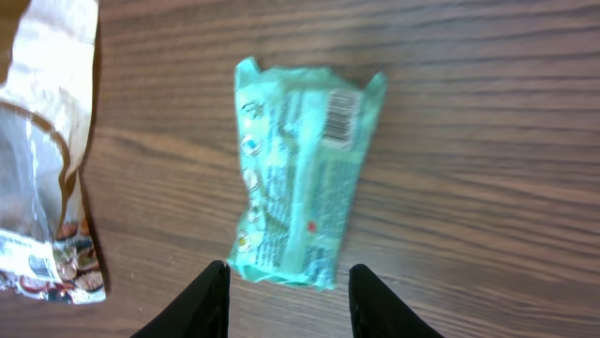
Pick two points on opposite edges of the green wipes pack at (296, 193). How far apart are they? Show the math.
Real span ≈ 12.1 cm
Endpoints: (285, 284), (312, 69)
Span in the image = √((312 - 285)² + (284 - 69)²) = 217 px
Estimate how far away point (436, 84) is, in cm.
15.8
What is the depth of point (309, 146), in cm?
15.1
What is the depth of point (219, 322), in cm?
8.4
